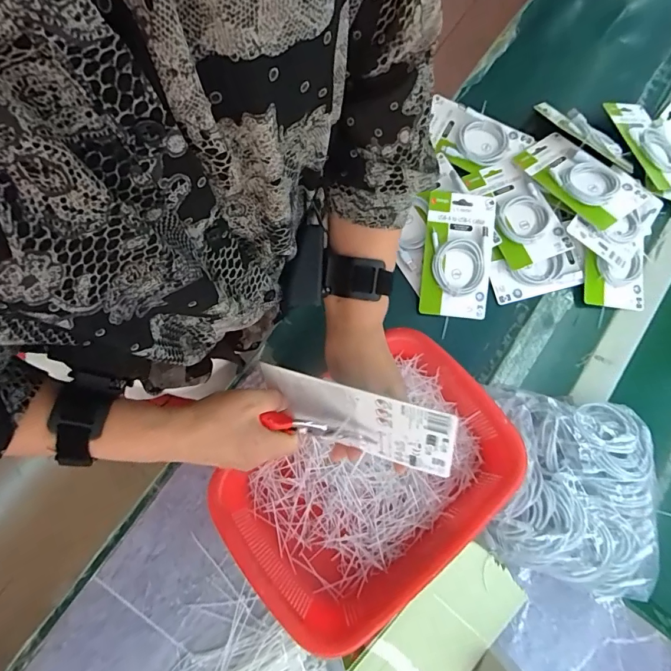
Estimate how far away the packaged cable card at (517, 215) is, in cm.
66.1
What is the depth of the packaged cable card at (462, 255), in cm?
63.6
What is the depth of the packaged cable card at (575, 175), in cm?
65.9
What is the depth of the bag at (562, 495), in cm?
54.3
